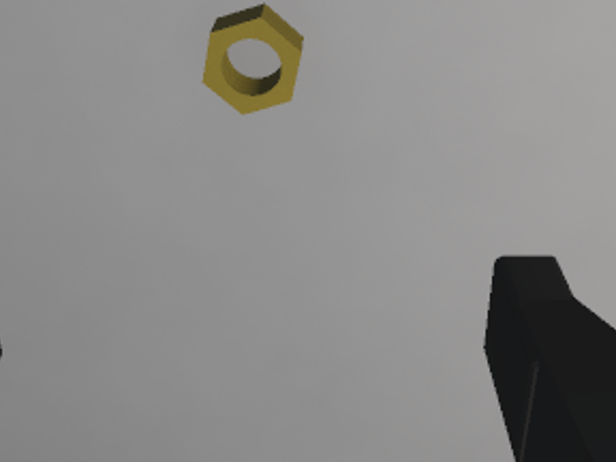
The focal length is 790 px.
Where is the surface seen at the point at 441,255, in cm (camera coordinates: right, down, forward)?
(4.5, 0.8, 26.7)

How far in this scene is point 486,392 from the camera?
0.30 meters

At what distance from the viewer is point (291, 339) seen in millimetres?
289

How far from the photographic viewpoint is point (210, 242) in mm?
267

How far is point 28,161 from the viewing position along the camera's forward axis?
9.96 inches

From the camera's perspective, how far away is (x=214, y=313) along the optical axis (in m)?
0.28

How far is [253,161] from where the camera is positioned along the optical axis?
0.25m

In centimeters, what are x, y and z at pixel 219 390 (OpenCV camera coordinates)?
(-3.3, 6.0, 30.3)

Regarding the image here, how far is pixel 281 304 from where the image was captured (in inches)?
11.05

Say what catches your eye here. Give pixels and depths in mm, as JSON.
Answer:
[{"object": "nut", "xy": [253, 86], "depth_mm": 229}]

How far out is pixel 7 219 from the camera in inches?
10.43
